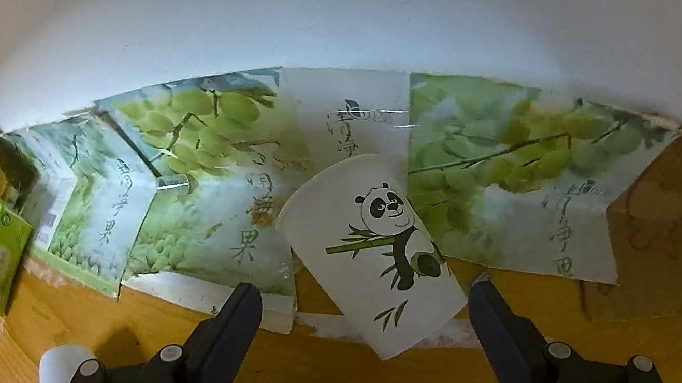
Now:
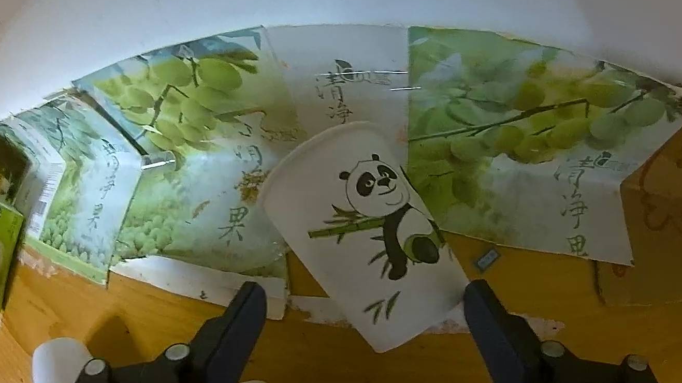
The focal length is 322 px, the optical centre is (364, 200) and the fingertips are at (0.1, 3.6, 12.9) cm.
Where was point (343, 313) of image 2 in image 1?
[351, 325]
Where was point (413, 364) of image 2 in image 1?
[410, 376]
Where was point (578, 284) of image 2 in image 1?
[565, 302]
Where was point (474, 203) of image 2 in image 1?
[467, 229]
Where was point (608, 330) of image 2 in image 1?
[595, 345]
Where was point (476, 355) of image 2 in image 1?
[479, 359]
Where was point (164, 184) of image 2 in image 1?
[177, 205]
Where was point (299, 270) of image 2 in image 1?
[307, 288]
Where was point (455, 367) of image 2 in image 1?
[449, 379]
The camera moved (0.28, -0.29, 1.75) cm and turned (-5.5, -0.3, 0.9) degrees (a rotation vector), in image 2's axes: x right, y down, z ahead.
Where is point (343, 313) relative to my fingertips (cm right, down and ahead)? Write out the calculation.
Match in image 1: (351, 325)
Lens distortion: too large to triangulate
Depth by eye: about 12.0 cm
Right of the camera: about -0.8 cm
Down from the camera: about 4.4 cm
From the fingertips = (right, down, depth) - fingertips = (-0.8, 4.4, 12.0) - (0.1, 3.6, 12.9) = (-0.9, 0.8, -0.9) cm
Is that point where the fingertips would close? yes
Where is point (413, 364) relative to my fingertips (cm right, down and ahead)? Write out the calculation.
Match in image 1: (410, 376)
Lens distortion: too large to triangulate
Depth by eye: about 14.8 cm
Right of the camera: about 2.5 cm
Down from the camera: about 8.4 cm
From the fingertips = (right, down, depth) - fingertips = (2.5, 8.4, 14.8) - (0.1, 3.6, 12.9) = (2.4, 4.8, 1.9) cm
Is that point where the fingertips would close? no
